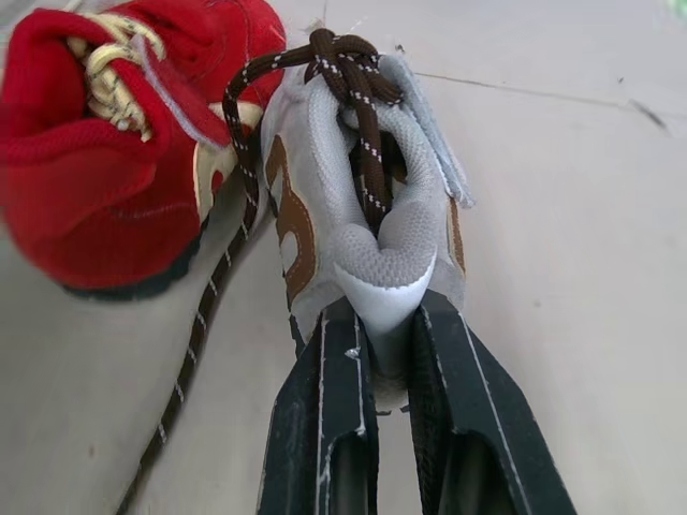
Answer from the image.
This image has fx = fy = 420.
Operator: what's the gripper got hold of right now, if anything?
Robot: It has the heel end of a light grey shoe between its jaws.
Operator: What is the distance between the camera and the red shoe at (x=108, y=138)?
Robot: Around 10.9 cm.
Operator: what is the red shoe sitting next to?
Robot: a light grey shoe
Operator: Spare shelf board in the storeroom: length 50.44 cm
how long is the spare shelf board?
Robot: 50.44 cm
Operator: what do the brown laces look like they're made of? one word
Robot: Fabric
